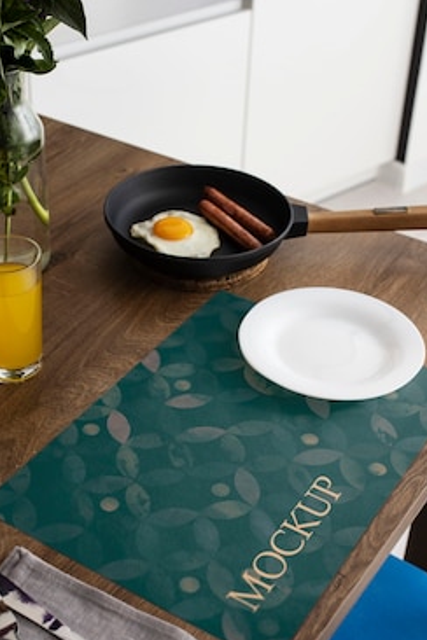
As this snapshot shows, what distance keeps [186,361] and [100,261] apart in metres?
0.24

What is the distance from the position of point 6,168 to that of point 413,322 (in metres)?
0.53

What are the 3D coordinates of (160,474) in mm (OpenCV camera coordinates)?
(-54, 157, 1067)

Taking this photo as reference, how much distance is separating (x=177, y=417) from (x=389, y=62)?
2.19 metres

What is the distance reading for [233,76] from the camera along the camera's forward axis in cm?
268

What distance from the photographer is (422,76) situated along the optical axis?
315 cm

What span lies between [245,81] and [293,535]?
1.90 m

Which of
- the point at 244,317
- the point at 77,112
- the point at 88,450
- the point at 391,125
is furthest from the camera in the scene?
the point at 391,125

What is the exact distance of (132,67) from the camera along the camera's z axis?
244 centimetres

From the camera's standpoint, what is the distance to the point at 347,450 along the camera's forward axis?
1.12 meters

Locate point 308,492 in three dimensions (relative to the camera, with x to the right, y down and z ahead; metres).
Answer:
(0.10, 0.17, 1.06)

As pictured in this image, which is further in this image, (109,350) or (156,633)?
(109,350)

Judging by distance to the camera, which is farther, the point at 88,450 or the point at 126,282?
the point at 126,282

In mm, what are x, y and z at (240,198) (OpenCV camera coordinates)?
(38, -173, 1499)

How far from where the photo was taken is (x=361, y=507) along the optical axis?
3.43ft

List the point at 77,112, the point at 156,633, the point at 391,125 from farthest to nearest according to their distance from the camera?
the point at 391,125, the point at 77,112, the point at 156,633

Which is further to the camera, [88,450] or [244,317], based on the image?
[244,317]

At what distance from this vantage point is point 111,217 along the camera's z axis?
1418 mm

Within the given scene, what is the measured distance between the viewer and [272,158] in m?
2.94

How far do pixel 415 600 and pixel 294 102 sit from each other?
179 cm

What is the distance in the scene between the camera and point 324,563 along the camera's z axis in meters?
0.98

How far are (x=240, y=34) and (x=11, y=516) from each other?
187 centimetres

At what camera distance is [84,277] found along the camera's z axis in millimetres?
1360
